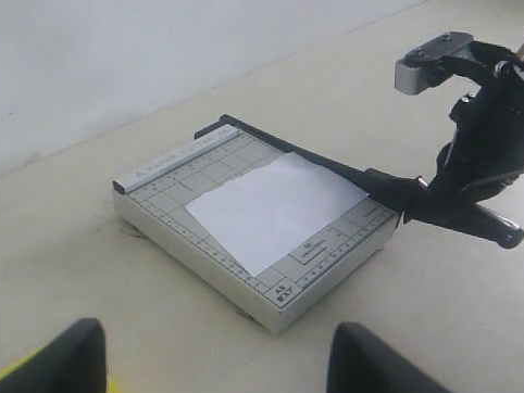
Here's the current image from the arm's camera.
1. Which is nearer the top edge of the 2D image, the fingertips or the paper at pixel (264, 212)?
The paper at pixel (264, 212)
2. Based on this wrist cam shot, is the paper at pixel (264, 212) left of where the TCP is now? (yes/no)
No
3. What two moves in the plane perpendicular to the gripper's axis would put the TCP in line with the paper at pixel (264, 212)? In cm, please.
4.9 centimetres right; 8.5 centimetres down
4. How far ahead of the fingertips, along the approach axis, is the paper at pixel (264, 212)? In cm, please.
37.9 centimetres
